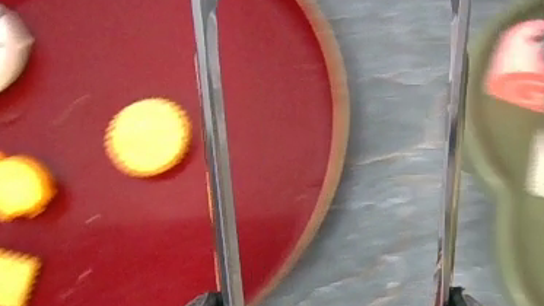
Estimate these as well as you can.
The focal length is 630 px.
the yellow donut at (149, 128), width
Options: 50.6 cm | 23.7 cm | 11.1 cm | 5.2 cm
5.2 cm
